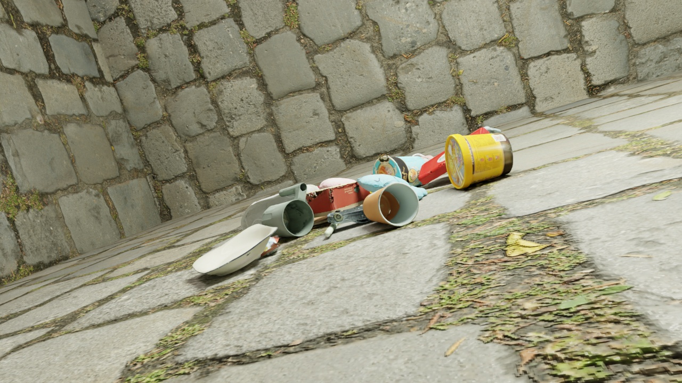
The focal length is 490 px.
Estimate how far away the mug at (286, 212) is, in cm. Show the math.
Edges: (296, 184), (296, 237)
Actual size ~ 12.2 cm
Size in pixels = 237 - 184 = 53 px
Distance from the camera = focal length * actual size / size in pixels = 490 * 12.2 / 53 = 112.8 cm
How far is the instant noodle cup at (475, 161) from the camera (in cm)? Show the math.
Edges: (445, 161), (513, 161)
Actual size ~ 14.7 cm
Size in pixels = 513 - 445 = 68 px
Distance from the camera = focal length * actual size / size in pixels = 490 * 14.7 / 68 = 105.9 cm
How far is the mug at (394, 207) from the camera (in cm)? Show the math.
Edges: (362, 204), (418, 204)
Actual size ~ 10.6 cm
Size in pixels = 418 - 362 = 56 px
Distance from the camera = focal length * actual size / size in pixels = 490 * 10.6 / 56 = 92.8 cm
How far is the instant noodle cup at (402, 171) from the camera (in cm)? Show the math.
Edges: (374, 164), (419, 171)
Actual size ~ 12.2 cm
Size in pixels = sqrt((419 - 374)**2 + (171 - 164)**2) = 46 px
Distance from the camera = focal length * actual size / size in pixels = 490 * 12.2 / 46 = 130.0 cm
